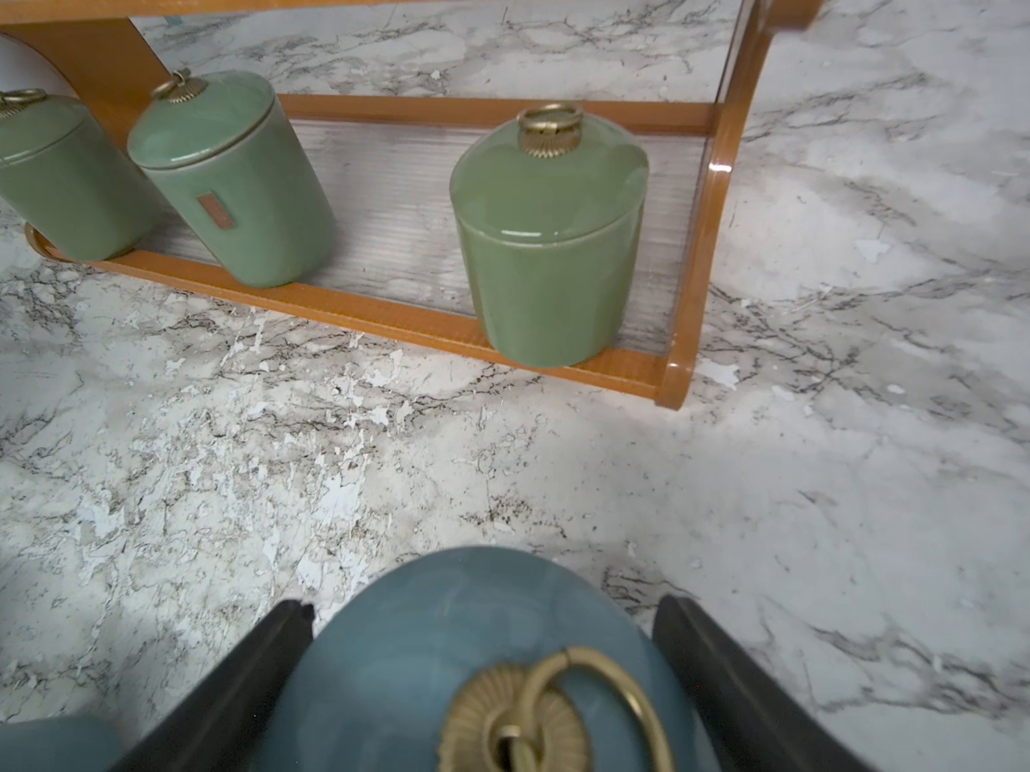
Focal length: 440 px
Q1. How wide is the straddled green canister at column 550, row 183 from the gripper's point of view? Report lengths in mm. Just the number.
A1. 68

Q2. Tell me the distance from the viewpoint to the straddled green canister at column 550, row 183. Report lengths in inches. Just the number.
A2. 6.0

